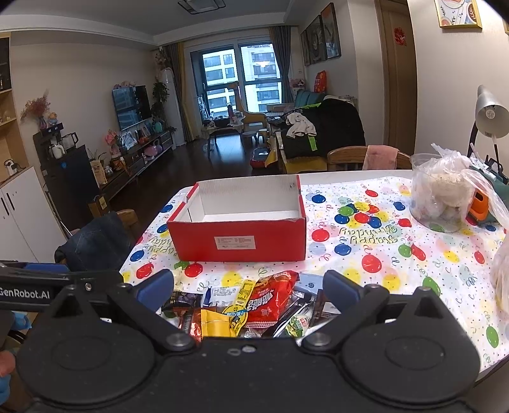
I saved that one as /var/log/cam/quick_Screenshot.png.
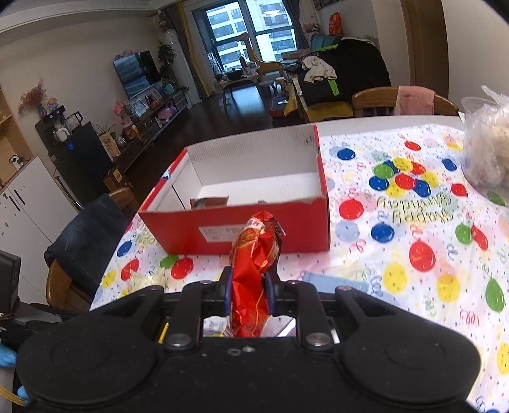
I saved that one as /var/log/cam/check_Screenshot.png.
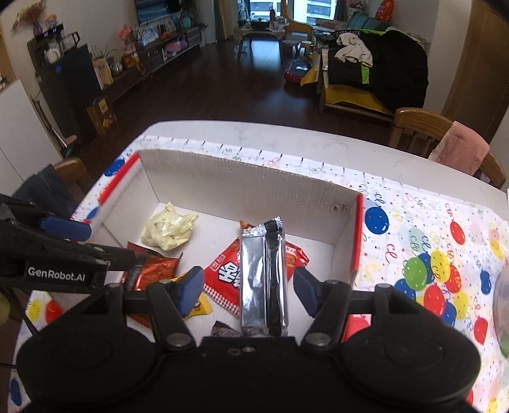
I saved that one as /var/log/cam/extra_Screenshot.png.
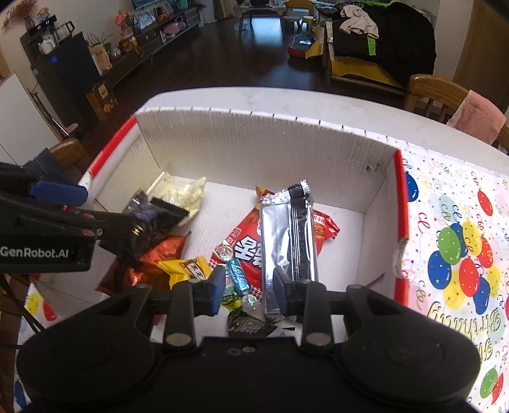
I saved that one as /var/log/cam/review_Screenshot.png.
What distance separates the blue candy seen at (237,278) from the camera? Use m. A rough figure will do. roughly 0.2 m
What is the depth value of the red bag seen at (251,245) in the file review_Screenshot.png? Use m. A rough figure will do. roughly 0.2 m
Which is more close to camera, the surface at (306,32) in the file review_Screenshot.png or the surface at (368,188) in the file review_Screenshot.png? the surface at (368,188) in the file review_Screenshot.png
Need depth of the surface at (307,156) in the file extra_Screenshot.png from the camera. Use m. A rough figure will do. roughly 0.4 m
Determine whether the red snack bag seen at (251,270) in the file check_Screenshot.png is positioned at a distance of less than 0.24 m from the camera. yes
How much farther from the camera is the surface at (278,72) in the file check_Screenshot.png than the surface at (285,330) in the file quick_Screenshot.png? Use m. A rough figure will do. 3.7 m
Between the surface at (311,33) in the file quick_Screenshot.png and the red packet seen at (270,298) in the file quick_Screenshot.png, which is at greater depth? the surface at (311,33) in the file quick_Screenshot.png
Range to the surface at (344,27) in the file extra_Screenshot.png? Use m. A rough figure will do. roughly 2.7 m
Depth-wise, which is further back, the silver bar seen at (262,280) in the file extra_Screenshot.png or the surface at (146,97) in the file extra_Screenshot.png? the surface at (146,97) in the file extra_Screenshot.png
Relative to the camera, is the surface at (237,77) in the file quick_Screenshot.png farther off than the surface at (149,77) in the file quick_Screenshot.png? yes
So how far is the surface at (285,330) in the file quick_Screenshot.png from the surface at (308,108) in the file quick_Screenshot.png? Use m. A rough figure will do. roughly 2.2 m
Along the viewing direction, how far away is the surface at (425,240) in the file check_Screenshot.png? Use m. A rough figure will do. roughly 0.3 m
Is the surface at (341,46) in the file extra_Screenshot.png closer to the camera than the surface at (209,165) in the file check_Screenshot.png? no
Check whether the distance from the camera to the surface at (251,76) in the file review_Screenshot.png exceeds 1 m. yes
